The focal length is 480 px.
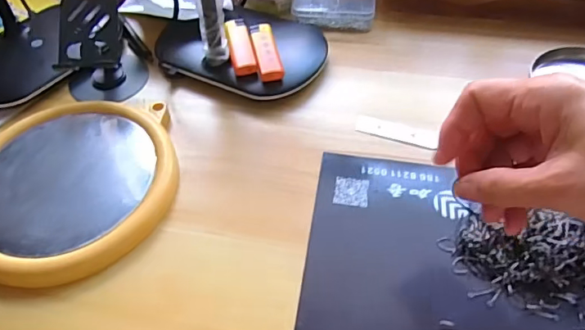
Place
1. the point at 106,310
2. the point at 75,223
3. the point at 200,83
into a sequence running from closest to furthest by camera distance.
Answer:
1. the point at 106,310
2. the point at 75,223
3. the point at 200,83

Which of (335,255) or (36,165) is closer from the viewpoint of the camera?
(335,255)

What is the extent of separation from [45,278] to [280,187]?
191 mm

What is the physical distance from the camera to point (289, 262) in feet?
1.187

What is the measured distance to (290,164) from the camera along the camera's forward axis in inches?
16.65

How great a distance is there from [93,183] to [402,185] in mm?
257

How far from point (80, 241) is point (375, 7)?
1.313 ft

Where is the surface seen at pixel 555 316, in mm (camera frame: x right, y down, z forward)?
(173, 99, 334)

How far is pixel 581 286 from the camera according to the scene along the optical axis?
34.0 cm

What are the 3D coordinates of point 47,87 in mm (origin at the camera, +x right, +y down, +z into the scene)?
(-256, -81, 480)

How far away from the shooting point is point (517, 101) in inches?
10.32

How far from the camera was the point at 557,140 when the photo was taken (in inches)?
9.82

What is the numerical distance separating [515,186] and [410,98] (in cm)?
22.0

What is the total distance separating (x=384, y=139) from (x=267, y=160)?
0.107 m

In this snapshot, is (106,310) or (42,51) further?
(42,51)

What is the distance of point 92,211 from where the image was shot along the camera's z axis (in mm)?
374

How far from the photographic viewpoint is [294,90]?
48.9cm

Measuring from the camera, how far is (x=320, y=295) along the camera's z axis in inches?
13.55

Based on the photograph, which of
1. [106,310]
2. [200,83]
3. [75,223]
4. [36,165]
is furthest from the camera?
[200,83]

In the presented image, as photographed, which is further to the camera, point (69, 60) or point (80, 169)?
point (69, 60)

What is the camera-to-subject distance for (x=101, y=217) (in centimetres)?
37.2

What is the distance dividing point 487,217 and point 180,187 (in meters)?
0.240

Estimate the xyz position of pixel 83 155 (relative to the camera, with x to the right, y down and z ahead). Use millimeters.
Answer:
(-185, -9, 410)
